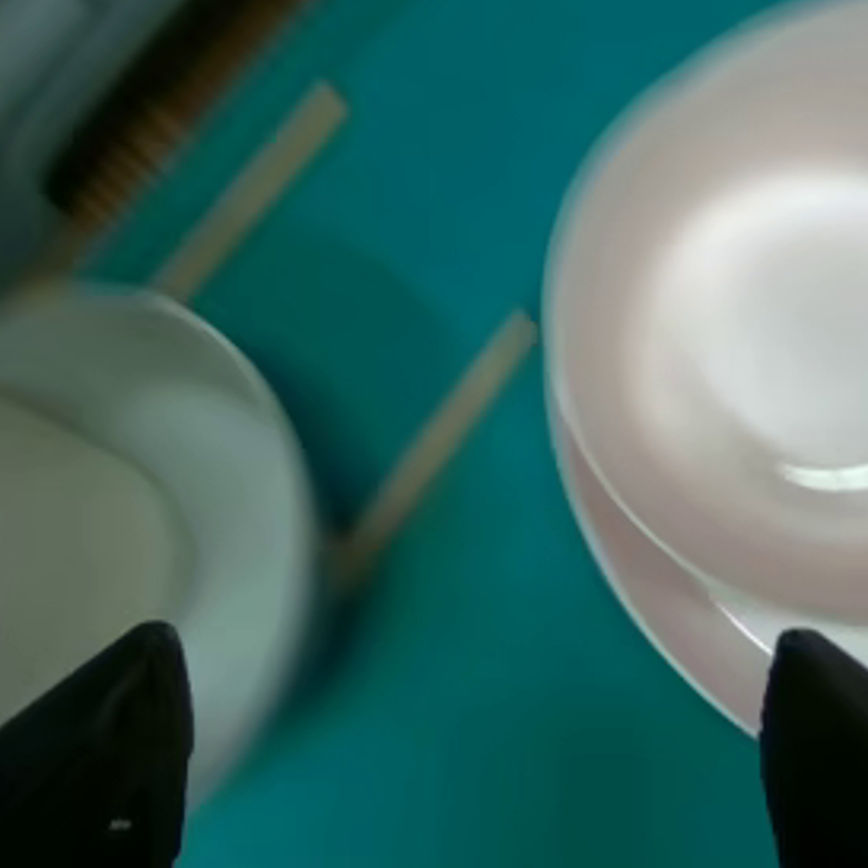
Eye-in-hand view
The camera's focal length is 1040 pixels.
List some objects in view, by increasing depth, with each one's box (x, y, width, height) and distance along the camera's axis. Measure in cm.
- wooden stick: [331, 308, 206, 283], 26.0 cm
- wooden stick: [153, 83, 194, 219], 28.8 cm

